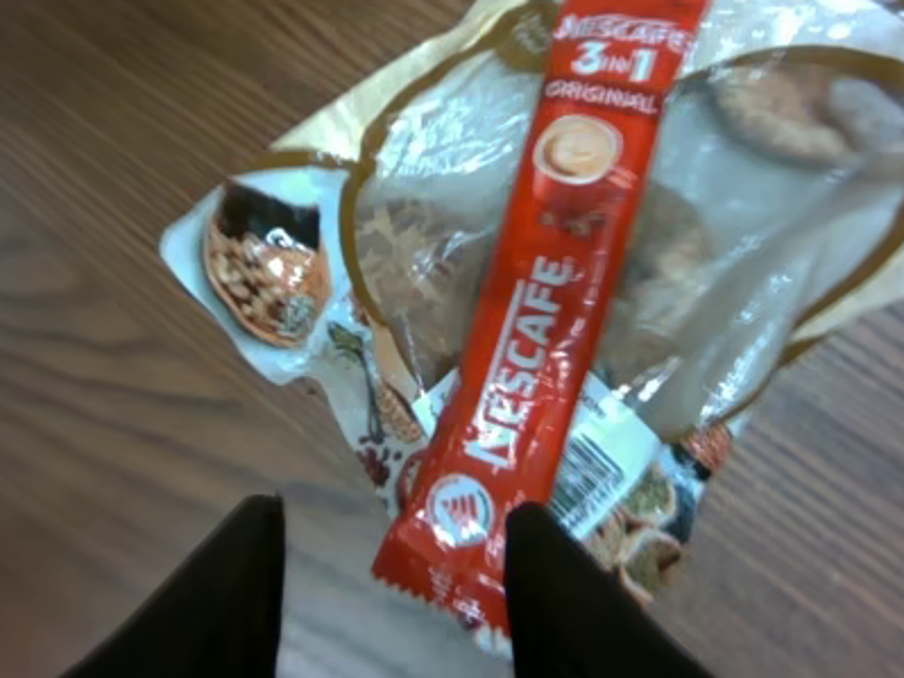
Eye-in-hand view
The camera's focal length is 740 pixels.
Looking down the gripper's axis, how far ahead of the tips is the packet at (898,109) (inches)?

3.7 inches

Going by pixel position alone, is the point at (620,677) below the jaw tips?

yes

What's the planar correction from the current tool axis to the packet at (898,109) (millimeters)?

right 112 millimeters and up 35 millimeters

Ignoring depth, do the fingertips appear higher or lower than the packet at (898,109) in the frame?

lower

